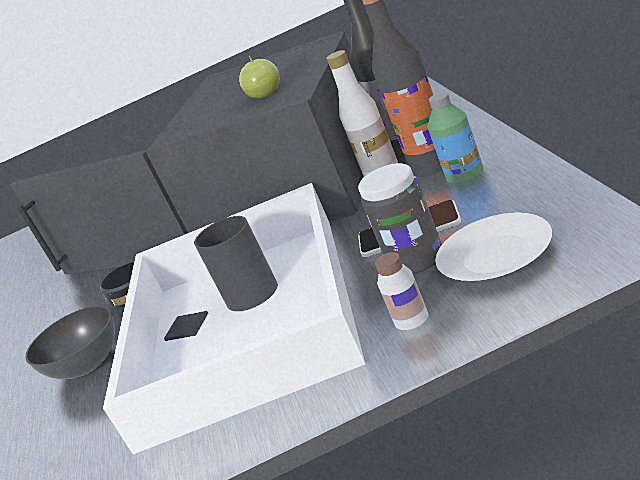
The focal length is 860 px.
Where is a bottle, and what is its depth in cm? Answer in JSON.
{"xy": [453, 140], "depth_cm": 128.2}
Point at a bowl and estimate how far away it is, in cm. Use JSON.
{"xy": [72, 340], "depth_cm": 131.4}
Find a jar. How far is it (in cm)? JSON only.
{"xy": [400, 216], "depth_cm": 109.5}
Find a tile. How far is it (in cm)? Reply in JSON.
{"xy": [186, 326], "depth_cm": 124.1}
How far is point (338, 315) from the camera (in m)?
0.980
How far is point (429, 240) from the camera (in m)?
1.123
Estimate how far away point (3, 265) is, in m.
1.789
